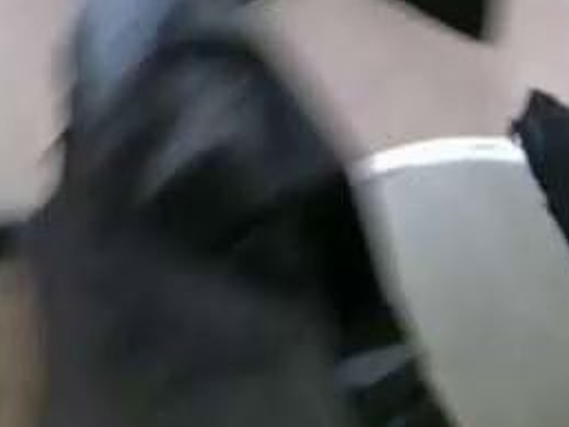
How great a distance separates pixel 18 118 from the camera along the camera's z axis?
0.603 meters

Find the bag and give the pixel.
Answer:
(189, 233)

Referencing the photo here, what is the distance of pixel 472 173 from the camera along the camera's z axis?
36.3cm

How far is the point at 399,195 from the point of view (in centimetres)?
37.1

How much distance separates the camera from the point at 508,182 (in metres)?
0.364

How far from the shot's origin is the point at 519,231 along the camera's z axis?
37.6cm

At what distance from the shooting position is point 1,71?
57.6 centimetres
